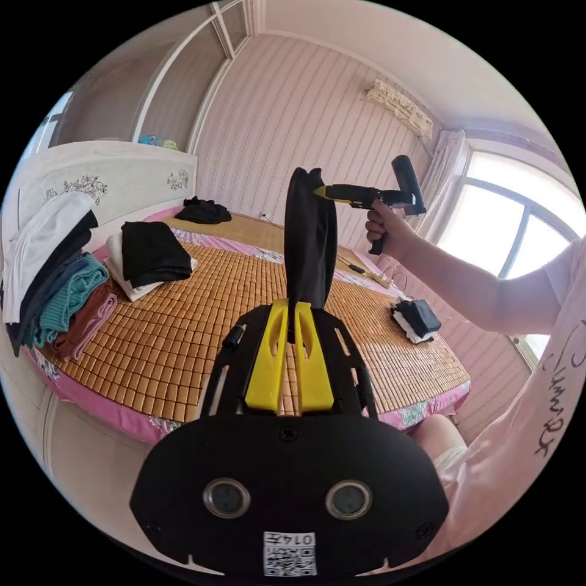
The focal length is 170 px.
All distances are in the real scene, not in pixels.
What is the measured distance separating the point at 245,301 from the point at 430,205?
2186mm

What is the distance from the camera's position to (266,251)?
101.2 cm

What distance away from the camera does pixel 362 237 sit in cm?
197.7

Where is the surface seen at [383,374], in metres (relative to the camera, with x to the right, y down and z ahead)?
(0.310, 0.259, 0.521)

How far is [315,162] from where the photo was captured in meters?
1.389

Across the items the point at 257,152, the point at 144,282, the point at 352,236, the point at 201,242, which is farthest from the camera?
the point at 352,236

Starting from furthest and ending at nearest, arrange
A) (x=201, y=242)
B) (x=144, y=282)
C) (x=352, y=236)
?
(x=352, y=236) > (x=201, y=242) > (x=144, y=282)

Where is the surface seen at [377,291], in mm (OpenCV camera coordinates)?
(606, -64, 1176)

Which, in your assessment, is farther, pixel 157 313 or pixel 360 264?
pixel 360 264

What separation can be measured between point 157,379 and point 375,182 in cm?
228.4

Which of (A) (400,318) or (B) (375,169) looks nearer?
(A) (400,318)

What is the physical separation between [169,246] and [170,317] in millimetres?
243

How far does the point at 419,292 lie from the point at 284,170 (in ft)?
6.389

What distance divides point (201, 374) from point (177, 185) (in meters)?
1.473

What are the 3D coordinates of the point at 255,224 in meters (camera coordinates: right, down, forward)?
(-0.354, -0.680, 1.433)

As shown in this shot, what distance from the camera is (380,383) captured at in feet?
1.589

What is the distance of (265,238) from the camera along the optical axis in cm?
120.3

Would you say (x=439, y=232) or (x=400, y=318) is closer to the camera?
(x=400, y=318)

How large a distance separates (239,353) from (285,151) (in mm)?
1900

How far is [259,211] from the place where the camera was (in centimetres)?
163.4

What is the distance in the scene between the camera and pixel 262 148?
4.075 feet

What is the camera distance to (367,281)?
127.5cm

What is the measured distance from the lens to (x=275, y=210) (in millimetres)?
1659
